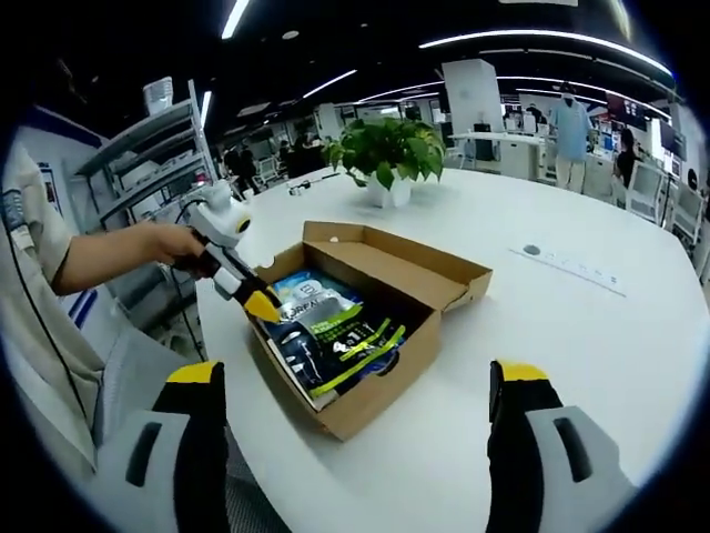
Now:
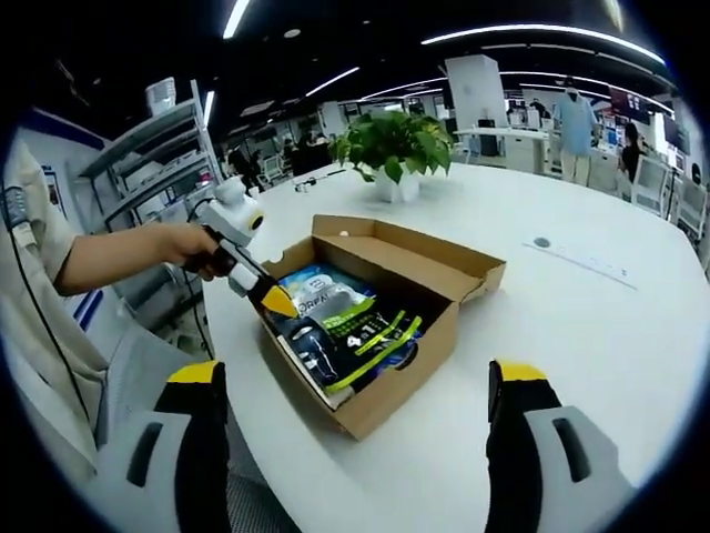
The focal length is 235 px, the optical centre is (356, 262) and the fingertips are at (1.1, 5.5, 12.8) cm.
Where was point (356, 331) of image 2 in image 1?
[342, 337]
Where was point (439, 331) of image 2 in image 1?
[421, 339]
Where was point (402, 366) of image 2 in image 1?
[383, 373]
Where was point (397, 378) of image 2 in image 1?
[379, 383]
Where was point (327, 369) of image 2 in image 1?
[313, 373]
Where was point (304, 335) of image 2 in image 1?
[292, 340]
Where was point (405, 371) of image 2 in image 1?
[386, 377]
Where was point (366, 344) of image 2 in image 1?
[351, 351]
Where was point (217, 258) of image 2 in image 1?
[204, 261]
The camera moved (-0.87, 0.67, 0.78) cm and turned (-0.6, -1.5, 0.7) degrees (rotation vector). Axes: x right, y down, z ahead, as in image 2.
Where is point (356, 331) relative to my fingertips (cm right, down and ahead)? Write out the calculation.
Same point in image 1: (342, 337)
Lens distortion: small
With the camera's turn undone = (342, 337) rotated by (0.6, 1.5, -0.7) degrees = (349, 334)
Shift in x = 349 - 356 = -7 px, too small to triangulate
Depth: about 24.8 cm
Right of the camera: about 0.0 cm
Down from the camera: about 7.5 cm
Offset = (right, down, depth) - fingertips = (0.0, 7.5, 24.8) - (1.1, 5.5, 12.8) = (-1.1, 2.0, 12.0) cm
Would the fingertips close on that exact spot? no
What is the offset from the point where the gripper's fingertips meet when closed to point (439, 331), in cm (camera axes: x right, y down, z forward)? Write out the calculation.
Same point in image 1: (421, 339)
Lens distortion: too large to triangulate
Depth: about 20.1 cm
Right of the camera: about 7.7 cm
Down from the camera: about 6.4 cm
Offset = (right, down, depth) - fingertips = (7.7, 6.4, 20.1) - (1.1, 5.5, 12.8) = (6.6, 0.9, 7.3) cm
Would the fingertips close on that exact spot? no
